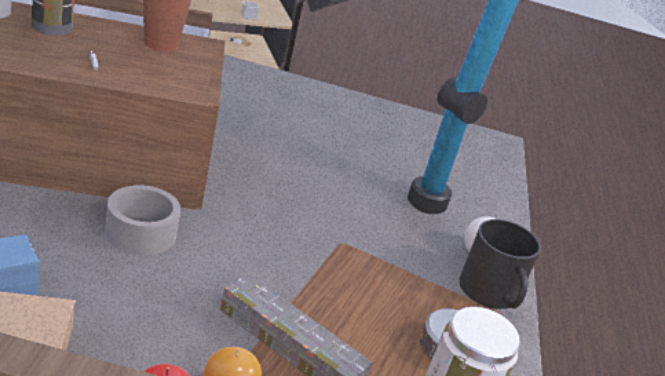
Camera distance of the box at (x=293, y=335)?
=> Measured from the camera, the box at (x=293, y=335) is 1.011 meters away.
Camera distance of the point at (x=101, y=248)?
=> Measured from the camera, the point at (x=101, y=248) is 1.127 meters away.
Camera distance of the point at (x=437, y=152)?
=> Measured from the camera, the point at (x=437, y=152) is 1.340 meters away.
Camera distance of the mug at (x=496, y=269)?
=> Measured from the camera, the mug at (x=496, y=269) is 1.173 meters away.
